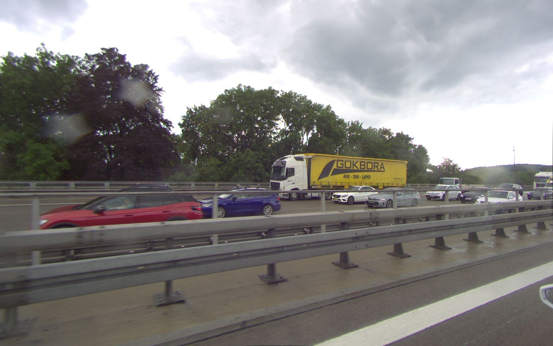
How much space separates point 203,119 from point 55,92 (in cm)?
2131

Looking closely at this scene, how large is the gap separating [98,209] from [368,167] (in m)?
26.2

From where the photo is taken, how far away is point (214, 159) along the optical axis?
37.9 metres

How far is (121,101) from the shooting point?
32710 mm

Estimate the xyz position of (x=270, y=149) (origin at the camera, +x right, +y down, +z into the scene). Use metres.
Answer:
(-1.17, -3.63, 41.47)

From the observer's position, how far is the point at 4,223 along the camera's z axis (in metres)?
11.0

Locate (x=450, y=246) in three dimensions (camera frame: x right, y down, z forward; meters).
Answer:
(3.40, 1.35, 5.61)

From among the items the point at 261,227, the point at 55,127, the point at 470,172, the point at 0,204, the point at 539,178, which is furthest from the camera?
the point at 470,172

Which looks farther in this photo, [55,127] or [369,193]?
[55,127]

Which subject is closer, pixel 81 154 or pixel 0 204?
pixel 0 204

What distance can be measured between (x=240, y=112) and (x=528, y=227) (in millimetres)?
39044

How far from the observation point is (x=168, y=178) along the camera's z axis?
3288cm

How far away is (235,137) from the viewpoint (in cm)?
4249

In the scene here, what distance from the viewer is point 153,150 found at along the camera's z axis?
34.5 metres

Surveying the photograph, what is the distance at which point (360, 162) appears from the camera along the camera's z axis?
28755mm

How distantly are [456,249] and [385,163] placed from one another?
2686 cm

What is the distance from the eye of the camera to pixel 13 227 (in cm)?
1014

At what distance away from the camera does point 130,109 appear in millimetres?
33219

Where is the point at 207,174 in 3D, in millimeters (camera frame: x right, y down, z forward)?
(-10475, -163, 41920)

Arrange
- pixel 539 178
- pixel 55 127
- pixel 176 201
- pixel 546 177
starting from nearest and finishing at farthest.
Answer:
pixel 176 201 → pixel 55 127 → pixel 546 177 → pixel 539 178

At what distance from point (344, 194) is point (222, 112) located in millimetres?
26335

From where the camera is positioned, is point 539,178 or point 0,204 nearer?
point 0,204

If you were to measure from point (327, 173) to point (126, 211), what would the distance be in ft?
68.3
